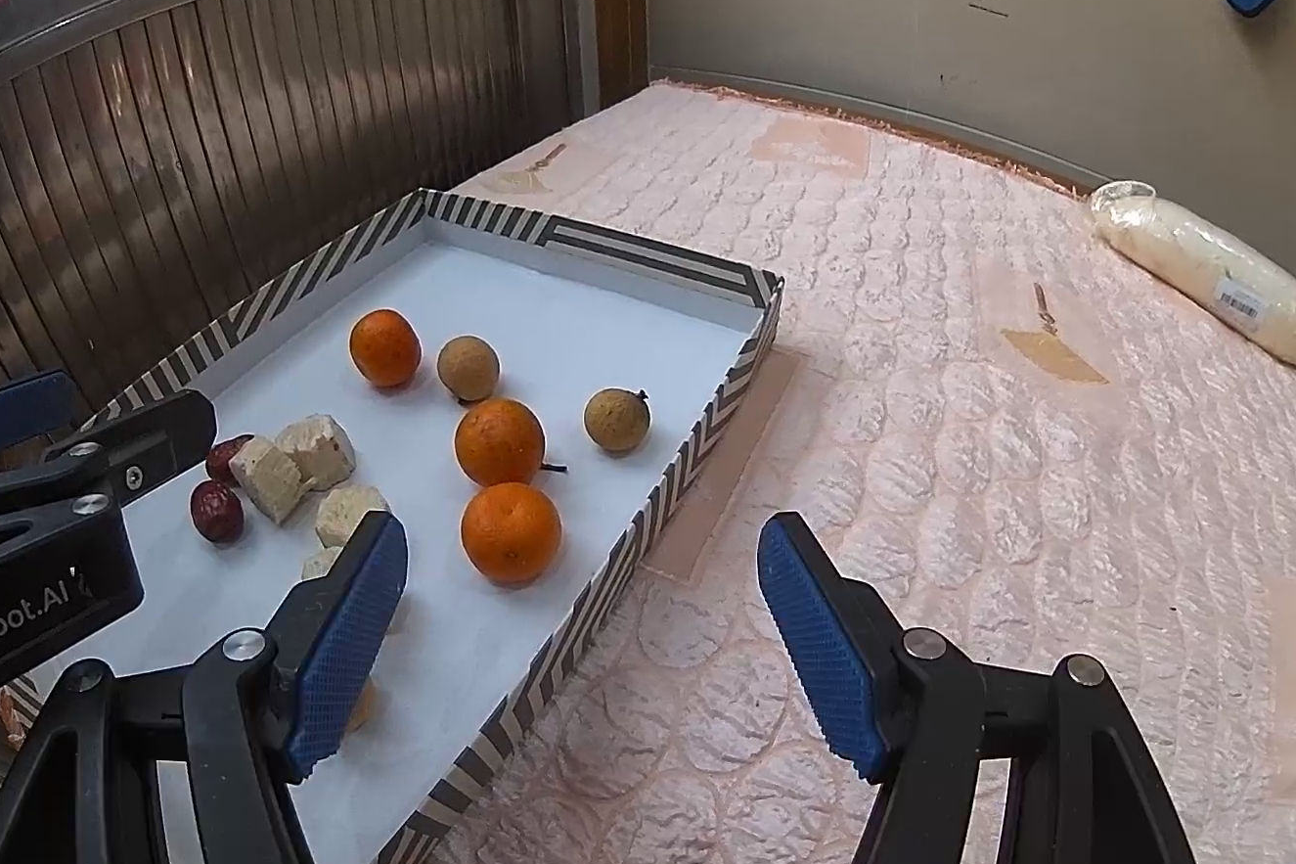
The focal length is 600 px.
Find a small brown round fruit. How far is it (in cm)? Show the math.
Pixel: (614, 416)
Edges: (584, 420), (650, 420)
Size in the image = 650 - 584 = 66 px
True size ≈ 2.5 cm
Distance from the camera = focal length × true size / size in the image = 600 × 2.5 / 66 = 22.7 cm
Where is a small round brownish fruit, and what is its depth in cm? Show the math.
Pixel: (468, 363)
Edges: (447, 389), (491, 348)
Size in the image = √((491 - 447)² + (389 - 348)²) = 60 px
True size ≈ 2.5 cm
Distance from the camera = focal length × true size / size in the image = 600 × 2.5 / 60 = 25.0 cm
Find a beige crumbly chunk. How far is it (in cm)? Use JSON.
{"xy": [266, 474], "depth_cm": 19.6}
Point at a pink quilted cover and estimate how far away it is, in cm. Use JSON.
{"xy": [972, 456], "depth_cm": 21.5}
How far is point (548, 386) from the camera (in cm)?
26.0
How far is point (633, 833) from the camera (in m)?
0.12
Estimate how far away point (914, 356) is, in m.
0.27
